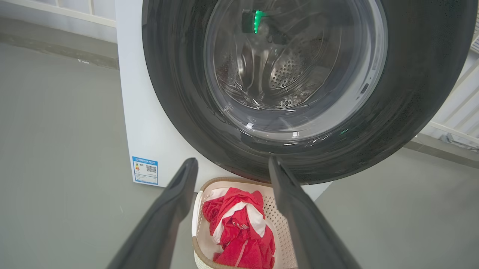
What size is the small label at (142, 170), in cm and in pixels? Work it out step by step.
Actual size ≈ 7.0 cm
Endpoints: (134, 170), (157, 170)
Size in pixels = 157 - 134 = 23 px
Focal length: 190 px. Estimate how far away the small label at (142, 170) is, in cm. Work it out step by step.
Depth = focal length · actual size / size in pixels = 190 · 7.0 / 23 = 57.8 cm
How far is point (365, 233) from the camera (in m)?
0.649
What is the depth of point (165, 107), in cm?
37.2
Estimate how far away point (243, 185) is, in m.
0.531
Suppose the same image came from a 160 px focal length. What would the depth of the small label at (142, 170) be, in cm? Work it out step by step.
Depth = focal length · actual size / size in pixels = 160 · 7.0 / 23 = 48.7 cm
